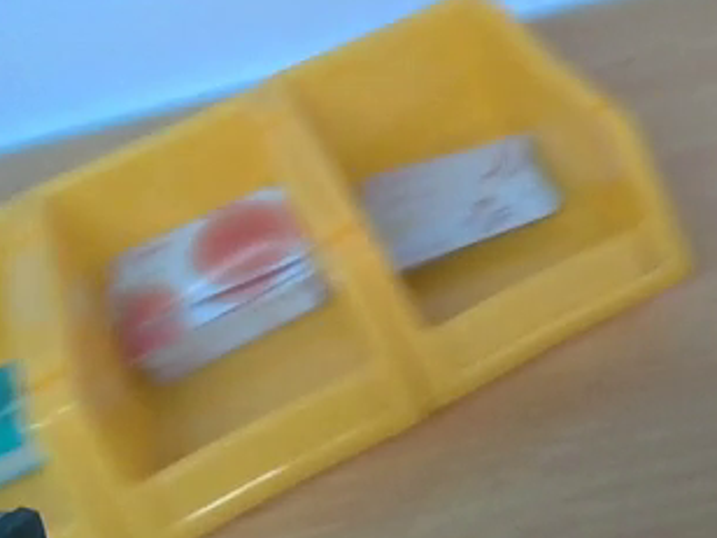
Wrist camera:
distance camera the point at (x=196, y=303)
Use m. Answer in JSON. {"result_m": 0.421}
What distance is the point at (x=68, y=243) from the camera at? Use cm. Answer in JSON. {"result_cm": 42.4}
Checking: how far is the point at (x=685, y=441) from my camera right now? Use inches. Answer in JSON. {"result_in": 13.2}
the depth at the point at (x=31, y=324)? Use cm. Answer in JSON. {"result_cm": 36.8}
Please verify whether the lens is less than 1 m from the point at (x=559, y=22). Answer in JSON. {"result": true}
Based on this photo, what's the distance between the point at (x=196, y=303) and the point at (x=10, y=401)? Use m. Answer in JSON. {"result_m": 0.094}
